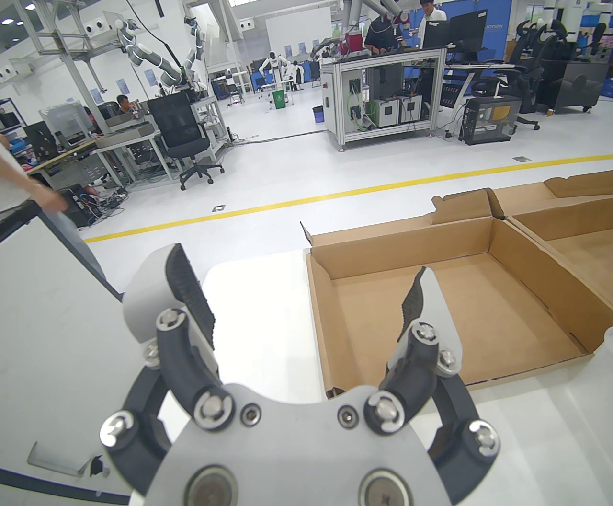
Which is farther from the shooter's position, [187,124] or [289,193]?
[187,124]

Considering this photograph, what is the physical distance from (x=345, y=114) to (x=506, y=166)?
177.3 cm

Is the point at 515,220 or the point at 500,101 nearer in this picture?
the point at 515,220

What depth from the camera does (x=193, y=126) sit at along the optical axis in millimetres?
2720

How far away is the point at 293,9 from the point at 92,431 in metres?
7.674

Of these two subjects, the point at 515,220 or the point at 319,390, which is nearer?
the point at 319,390

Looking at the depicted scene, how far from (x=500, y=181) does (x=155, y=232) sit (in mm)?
3115

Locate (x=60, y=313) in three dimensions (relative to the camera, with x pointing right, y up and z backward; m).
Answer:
(-0.457, -0.109, -0.408)

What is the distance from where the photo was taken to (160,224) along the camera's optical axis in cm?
230.3

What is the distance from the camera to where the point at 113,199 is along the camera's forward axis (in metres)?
3.048

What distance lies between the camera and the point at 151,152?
3424mm

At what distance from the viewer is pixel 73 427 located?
377 mm

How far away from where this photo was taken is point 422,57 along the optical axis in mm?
2288

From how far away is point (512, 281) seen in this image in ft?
1.096

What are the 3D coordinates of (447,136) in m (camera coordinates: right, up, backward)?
(1.793, 1.442, -2.665)

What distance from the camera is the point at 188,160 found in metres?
3.162

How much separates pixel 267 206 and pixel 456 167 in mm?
1834

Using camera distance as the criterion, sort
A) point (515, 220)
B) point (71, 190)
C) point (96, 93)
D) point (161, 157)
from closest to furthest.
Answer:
point (515, 220) < point (71, 190) < point (161, 157) < point (96, 93)

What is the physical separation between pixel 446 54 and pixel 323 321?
3.301 meters

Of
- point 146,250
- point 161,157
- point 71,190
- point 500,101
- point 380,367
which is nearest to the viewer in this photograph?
point 380,367

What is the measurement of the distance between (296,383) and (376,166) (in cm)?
251.2

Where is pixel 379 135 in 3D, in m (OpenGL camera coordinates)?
(0.994, 1.483, -2.771)

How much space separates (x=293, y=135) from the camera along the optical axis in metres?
3.686
